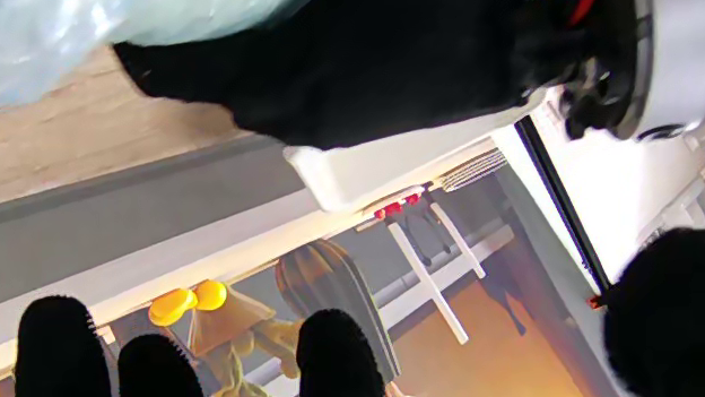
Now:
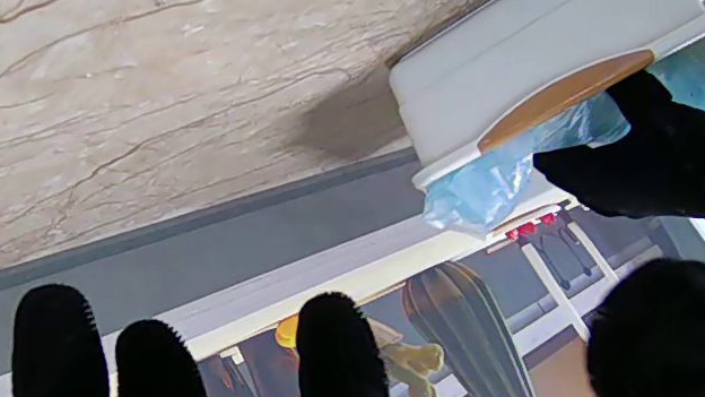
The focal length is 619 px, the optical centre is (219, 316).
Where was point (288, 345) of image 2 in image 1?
[162, 325]
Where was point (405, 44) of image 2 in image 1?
hidden
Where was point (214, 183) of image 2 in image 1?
[80, 157]
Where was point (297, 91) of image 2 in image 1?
hidden
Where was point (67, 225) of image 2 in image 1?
out of view
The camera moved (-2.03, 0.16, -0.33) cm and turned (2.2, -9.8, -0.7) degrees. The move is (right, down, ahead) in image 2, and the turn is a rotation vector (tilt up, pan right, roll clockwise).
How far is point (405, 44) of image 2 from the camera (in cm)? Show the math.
In image 1: hidden, so can't triangulate
Estimated depth: about 43.3 cm
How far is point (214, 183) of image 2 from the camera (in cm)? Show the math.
In image 1: (80, 157)
Lens distortion: small
Without the rotation = (80, 157) rotated by (-2.2, 9.8, 0.7) degrees = (191, 184)
Parallax in x = 191 - 214 = -23 px
Pixels from centre = 191 - 219 = -28 px
Depth = (focal length * move right - pixels from centre * move ahead) / parallax = (619 * (-2.03) - (-28) * (-0.33)) / (-23) = (-1256.57 - 9.24) / (-23) = -1265.81 / (-23) = 55.0 cm
